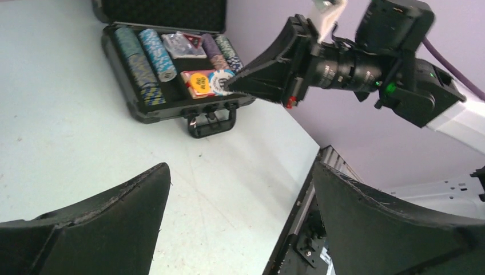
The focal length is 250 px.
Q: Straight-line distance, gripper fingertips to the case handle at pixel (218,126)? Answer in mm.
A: 422
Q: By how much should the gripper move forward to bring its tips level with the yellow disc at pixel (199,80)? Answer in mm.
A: 358
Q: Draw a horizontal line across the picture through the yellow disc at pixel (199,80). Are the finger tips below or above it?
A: below
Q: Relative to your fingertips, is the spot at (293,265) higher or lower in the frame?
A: lower
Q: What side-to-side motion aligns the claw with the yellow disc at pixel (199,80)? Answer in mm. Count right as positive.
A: -95
